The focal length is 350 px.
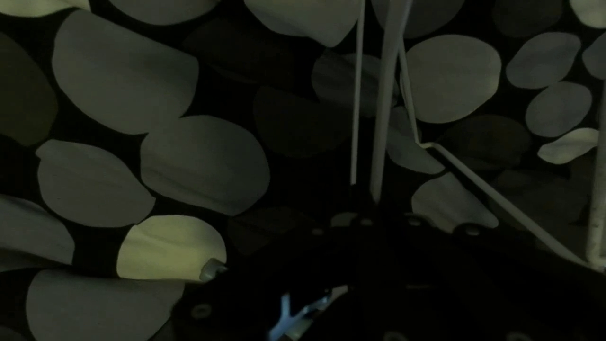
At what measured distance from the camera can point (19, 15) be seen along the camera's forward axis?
0.231 metres

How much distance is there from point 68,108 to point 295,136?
0.560ft

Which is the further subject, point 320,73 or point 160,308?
point 160,308

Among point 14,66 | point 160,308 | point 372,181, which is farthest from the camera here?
point 160,308

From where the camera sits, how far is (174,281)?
338 mm

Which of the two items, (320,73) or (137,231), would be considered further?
(137,231)

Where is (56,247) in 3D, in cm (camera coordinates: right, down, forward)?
(-22.1, 6.7, 30.8)

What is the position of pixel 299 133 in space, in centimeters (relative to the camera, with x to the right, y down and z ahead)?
(-0.5, -3.1, 28.4)

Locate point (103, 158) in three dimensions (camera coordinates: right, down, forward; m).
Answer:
(-0.161, -0.010, 0.277)

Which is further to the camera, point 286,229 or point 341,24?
point 286,229

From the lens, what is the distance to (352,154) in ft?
0.963

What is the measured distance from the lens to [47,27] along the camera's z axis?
0.234m

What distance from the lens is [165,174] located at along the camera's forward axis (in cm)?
28.2

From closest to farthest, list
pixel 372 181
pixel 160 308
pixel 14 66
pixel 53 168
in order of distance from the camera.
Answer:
pixel 372 181 → pixel 14 66 → pixel 53 168 → pixel 160 308

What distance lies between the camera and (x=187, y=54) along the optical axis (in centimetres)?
25.0

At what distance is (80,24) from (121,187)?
0.127 metres

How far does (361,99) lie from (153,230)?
8.85 inches

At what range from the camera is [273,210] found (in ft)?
1.011

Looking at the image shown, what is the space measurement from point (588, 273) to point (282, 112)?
215 mm

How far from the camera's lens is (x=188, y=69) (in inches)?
9.96

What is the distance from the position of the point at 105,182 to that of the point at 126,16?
0.134 m

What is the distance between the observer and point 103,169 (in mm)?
282

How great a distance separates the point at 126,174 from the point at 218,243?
0.345ft
